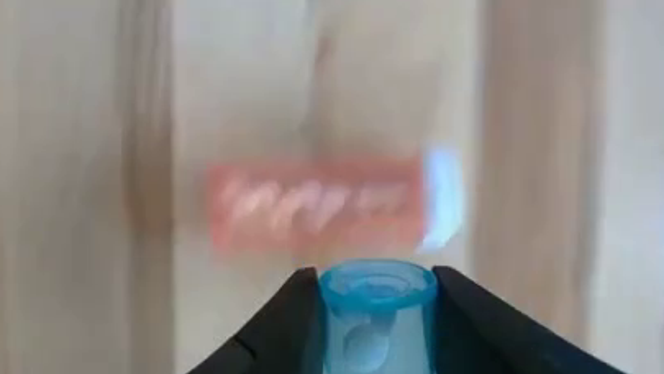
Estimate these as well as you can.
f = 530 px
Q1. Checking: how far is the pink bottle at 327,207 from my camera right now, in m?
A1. 0.15 m

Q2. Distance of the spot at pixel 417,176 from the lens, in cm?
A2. 16 cm

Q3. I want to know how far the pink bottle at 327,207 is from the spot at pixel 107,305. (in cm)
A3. 7 cm

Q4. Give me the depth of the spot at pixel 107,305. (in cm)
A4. 15 cm

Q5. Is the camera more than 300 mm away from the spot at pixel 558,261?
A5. no

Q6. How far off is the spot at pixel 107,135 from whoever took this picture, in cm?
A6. 14 cm

